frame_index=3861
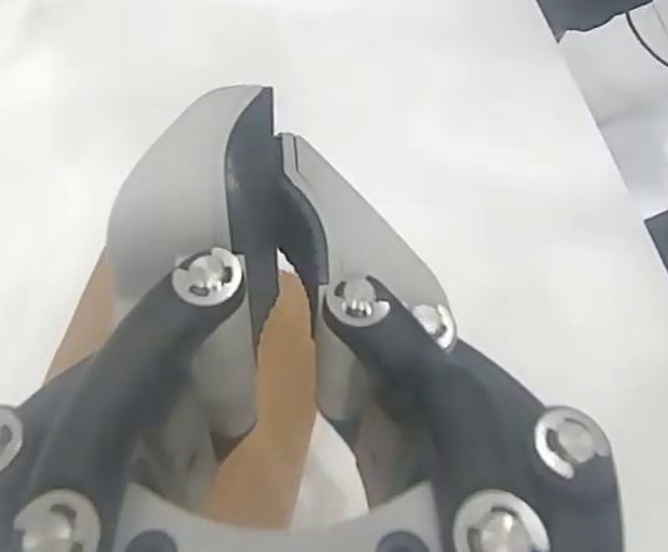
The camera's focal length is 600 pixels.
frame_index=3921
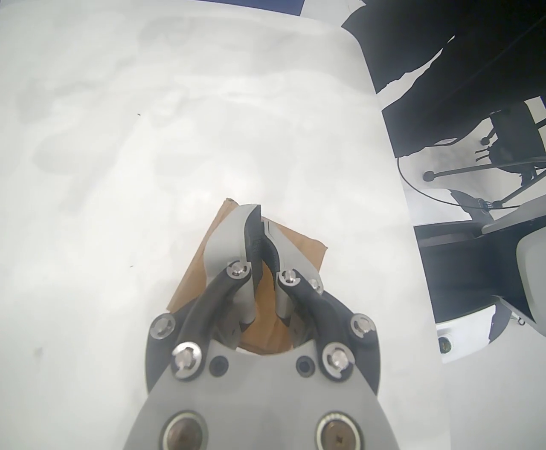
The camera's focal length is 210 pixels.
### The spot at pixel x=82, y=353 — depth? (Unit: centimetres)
16.6 cm

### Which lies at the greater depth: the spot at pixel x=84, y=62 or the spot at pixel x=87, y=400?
The spot at pixel x=84, y=62

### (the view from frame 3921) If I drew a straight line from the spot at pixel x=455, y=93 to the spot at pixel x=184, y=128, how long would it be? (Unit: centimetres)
57.9 cm

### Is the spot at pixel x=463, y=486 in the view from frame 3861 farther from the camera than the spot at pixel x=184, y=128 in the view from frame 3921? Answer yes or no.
No

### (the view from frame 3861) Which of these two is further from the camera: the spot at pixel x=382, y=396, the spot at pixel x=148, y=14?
The spot at pixel x=148, y=14

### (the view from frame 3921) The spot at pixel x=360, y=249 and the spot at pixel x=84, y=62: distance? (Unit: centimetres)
41.3 cm

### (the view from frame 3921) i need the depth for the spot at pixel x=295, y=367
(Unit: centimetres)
6.0 cm

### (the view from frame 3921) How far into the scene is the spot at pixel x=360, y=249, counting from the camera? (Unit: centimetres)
24.4 cm

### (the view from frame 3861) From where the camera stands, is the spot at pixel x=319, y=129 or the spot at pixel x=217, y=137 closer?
The spot at pixel x=217, y=137

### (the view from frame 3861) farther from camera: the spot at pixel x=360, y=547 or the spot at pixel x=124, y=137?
The spot at pixel x=124, y=137

